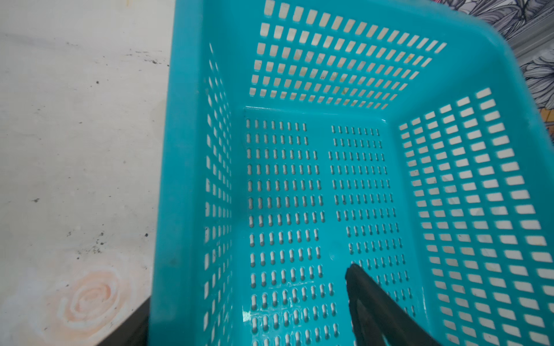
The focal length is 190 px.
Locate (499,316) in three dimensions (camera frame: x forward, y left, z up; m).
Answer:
(0.164, -0.194, -0.118)

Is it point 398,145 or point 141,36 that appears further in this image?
point 398,145

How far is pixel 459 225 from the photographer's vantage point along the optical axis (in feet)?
0.629

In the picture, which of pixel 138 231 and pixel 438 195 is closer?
pixel 138 231

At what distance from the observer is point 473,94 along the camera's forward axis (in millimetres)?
186

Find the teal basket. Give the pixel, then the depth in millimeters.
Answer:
[185,150], 73 millimeters

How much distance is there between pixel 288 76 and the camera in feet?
0.581

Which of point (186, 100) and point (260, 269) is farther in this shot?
point (260, 269)

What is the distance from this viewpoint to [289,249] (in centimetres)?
18.1

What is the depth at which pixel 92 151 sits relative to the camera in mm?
166

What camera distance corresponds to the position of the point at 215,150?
0.345ft

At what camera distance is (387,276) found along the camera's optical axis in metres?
0.200

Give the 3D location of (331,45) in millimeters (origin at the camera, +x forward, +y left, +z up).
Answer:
(156, -49, 92)

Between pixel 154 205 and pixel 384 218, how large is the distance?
23.3 cm

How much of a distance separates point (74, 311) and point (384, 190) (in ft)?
0.964

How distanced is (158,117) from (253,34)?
0.383 ft

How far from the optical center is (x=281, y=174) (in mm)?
196

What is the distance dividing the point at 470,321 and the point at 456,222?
8.4 cm
